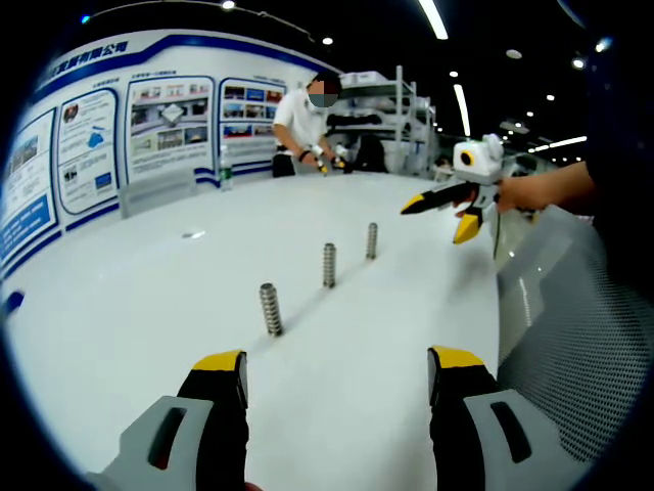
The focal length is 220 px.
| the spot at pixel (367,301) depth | 25 cm |
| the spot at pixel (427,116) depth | 269 cm |
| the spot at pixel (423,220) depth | 55 cm |
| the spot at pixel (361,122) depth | 215 cm |
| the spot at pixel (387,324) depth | 22 cm |
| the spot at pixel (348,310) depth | 24 cm |
